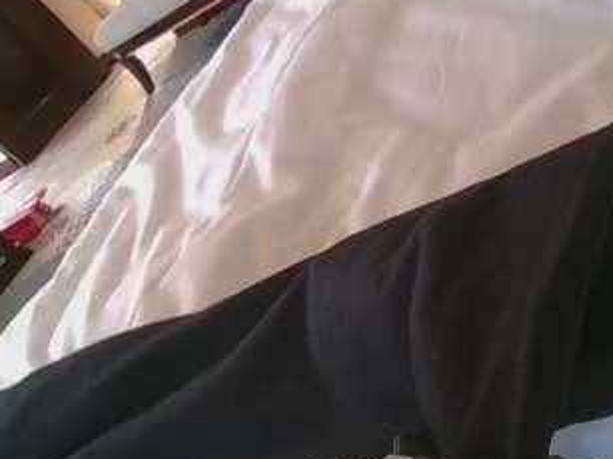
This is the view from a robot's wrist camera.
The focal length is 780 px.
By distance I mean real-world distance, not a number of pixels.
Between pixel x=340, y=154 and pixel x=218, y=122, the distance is 10 inches.
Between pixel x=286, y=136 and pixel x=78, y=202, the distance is 123 inches.
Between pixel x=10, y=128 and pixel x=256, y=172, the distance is 183 inches.
